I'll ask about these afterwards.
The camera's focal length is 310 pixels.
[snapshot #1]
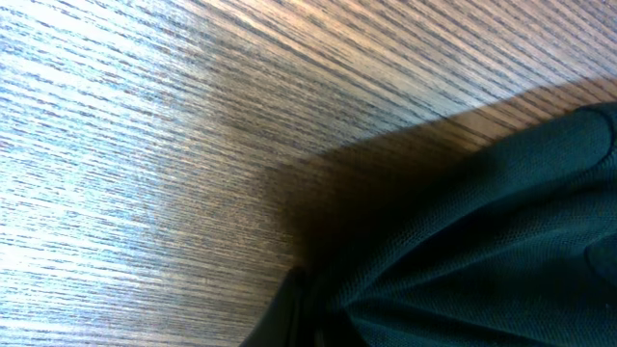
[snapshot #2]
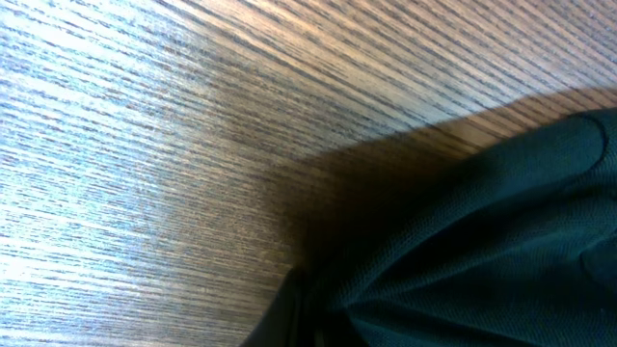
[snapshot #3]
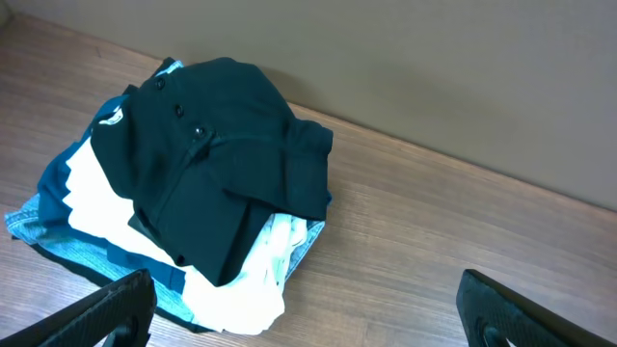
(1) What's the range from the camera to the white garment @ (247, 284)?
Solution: ~27.7 cm.
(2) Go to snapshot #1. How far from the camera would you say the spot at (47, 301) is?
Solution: ~8.2 cm.
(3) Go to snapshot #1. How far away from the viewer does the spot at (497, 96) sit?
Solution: ~9.6 cm.
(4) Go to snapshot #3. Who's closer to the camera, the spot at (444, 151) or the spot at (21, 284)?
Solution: The spot at (21, 284).
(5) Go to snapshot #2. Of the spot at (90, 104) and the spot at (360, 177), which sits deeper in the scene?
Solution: The spot at (360, 177).
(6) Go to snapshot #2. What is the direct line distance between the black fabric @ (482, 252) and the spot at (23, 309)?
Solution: ~13.2 cm.
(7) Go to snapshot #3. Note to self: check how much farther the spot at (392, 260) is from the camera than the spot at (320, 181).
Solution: ~12.6 cm.
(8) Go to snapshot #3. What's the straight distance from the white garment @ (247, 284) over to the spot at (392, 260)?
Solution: ~23.5 cm.
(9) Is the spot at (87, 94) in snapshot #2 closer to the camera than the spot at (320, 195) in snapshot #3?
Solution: Yes.
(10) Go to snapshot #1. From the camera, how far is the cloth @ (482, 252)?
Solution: ~9.7 cm.
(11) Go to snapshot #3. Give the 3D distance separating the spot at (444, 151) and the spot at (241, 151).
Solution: ~37.7 cm.
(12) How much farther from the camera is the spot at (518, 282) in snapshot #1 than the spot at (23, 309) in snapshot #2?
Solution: 2.6 cm.
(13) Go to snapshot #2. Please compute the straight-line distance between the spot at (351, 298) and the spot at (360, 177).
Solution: ~3.5 cm.
